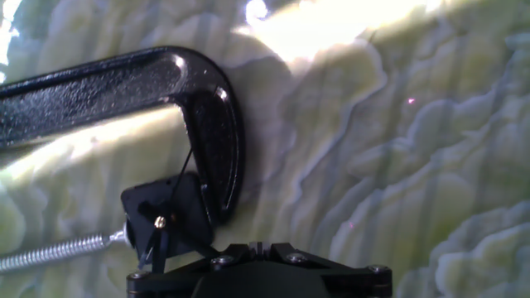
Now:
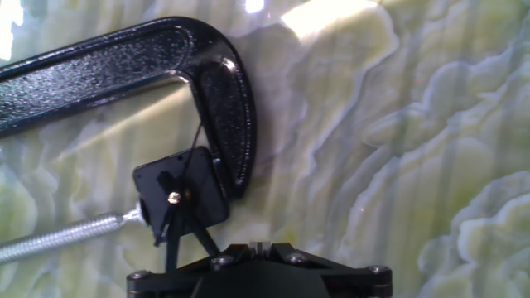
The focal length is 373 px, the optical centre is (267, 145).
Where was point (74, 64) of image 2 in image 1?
[70, 86]
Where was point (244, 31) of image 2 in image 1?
[238, 63]
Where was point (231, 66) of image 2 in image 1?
[224, 96]
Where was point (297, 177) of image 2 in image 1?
[283, 204]
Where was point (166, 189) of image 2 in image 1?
[153, 212]
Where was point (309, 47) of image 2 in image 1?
[300, 80]
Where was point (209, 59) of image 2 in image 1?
[203, 88]
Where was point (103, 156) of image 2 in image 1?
[93, 176]
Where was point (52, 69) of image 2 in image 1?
[49, 90]
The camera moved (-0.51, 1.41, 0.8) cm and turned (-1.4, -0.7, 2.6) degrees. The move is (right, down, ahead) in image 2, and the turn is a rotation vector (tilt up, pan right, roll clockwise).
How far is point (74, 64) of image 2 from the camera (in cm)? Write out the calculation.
In image 1: (70, 86)
Lens distortion: small
With the camera's turn undone = (70, 86) rotated by (1.4, 0.7, -2.6) degrees = (72, 86)
Shift in y = 86 - 64 = 22 px
Pixels from centre = 86 - 145 = -59 px
Depth = (focal length * move down - pixels from centre * move ahead) / shift = (373 * 1.41 - (-59) * 0.8) / 22 = (525.93 - (-47.2)) / 22 = 573.13 / 22 = 26.1 cm
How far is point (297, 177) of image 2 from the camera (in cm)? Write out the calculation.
In image 1: (283, 204)
Lens distortion: small
With the camera's turn undone = (283, 204) rotated by (1.4, 0.7, -2.6) degrees = (290, 194)
Shift in y = 194 - 177 = 17 px
Pixels from centre = 194 - 145 = 49 px
Depth = (focal length * move down - pixels from centre * move ahead) / shift = (373 * 1.41 - 49 * 0.8) / 17 = (525.93 - 39.2) / 17 = 486.73 / 17 = 28.6 cm
